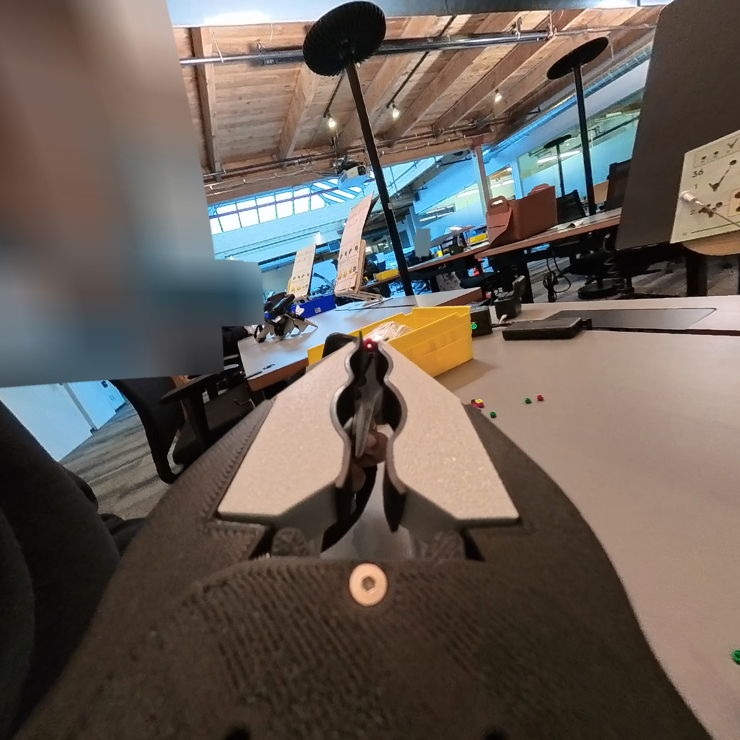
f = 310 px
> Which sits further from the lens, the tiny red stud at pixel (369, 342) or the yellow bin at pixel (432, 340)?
The yellow bin.
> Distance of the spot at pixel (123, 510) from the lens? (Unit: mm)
1918 mm.
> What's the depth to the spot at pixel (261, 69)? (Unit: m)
3.639 m.
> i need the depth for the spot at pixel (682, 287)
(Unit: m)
2.417 m.
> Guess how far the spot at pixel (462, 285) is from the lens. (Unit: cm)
339.8 cm.
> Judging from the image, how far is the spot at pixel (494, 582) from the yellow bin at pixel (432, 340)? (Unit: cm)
51.7 cm.
